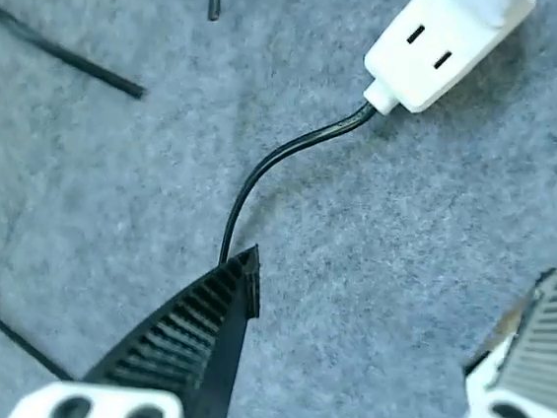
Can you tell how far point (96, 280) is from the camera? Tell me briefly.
Around 0.241 m.
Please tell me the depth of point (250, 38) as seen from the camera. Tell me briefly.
Somewhere near 0.179 m.
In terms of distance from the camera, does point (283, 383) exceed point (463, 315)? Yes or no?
Yes
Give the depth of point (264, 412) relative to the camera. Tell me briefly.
Maybe 0.226 m.
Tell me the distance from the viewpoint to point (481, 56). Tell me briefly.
Maybe 0.141 m.
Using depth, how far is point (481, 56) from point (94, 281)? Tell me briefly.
Looks like 0.211 m.
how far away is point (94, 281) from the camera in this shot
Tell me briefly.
Somewhere near 0.242 m.
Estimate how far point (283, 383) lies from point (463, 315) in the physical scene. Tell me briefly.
My estimate is 0.091 m.
